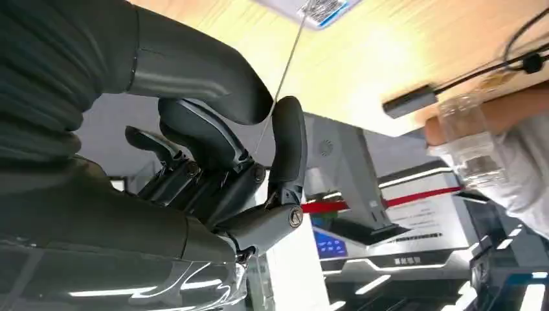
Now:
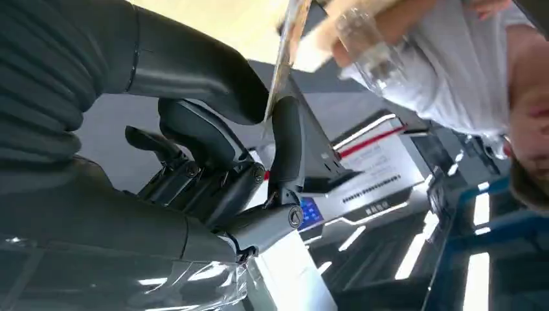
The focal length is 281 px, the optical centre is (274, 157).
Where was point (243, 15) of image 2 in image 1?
[357, 89]
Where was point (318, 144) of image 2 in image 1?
[368, 188]
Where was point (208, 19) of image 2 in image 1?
[324, 89]
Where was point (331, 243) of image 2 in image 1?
[349, 282]
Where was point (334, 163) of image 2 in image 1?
[381, 213]
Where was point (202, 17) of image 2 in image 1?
[320, 88]
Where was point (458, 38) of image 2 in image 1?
out of view
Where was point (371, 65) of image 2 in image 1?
[468, 156]
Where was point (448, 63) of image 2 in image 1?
out of view
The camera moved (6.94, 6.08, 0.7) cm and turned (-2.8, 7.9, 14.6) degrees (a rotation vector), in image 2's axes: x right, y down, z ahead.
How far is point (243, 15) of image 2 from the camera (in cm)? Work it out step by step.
Match in image 1: (357, 89)
Lens distortion: small
Without the rotation = (357, 89) rotated by (2.8, -7.9, -14.6) degrees = (296, 63)
Parallax in x = 296 − 243 = 53 px
Pixels from centre = 296 − 274 = 22 px
Depth = (focal length × move right − pixels from centre × move ahead) ÷ parallax = (281 × 6.94 − 22 × 0.7) ÷ 53 = (1950.14 − 15.4) ÷ 53 = 1934.74 ÷ 53 = 36.5 cm
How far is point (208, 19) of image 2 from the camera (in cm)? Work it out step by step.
Match in image 1: (324, 89)
Lens distortion: small
Without the rotation = (324, 89) rotated by (2.8, -7.9, -14.6) degrees = (265, 70)
Parallax in x = 265 − 208 = 57 px
Pixels from centre = 265 − 274 = -9 px
Depth = (focal length × move right − pixels from centre × move ahead) ÷ parallax = (281 × 6.94 − (-9) × 0.7) ÷ 57 = (1950.14 − (-6.3)) ÷ 57 = 1956.44 ÷ 57 = 34.3 cm
